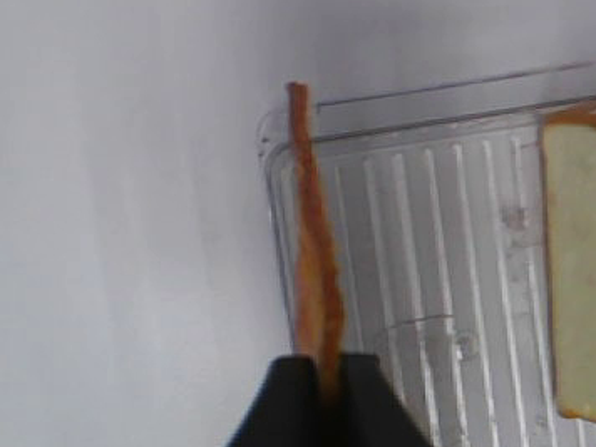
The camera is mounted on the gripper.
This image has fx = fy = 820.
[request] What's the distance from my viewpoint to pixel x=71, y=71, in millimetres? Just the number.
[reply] 301
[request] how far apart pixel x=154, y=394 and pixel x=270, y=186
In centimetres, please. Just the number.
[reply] 8.9
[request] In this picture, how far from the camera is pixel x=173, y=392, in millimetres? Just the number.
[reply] 313
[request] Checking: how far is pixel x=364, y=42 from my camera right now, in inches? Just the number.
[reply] 12.0
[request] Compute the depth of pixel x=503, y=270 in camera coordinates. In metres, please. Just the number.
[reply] 0.314
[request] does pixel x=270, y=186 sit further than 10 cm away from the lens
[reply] Yes.
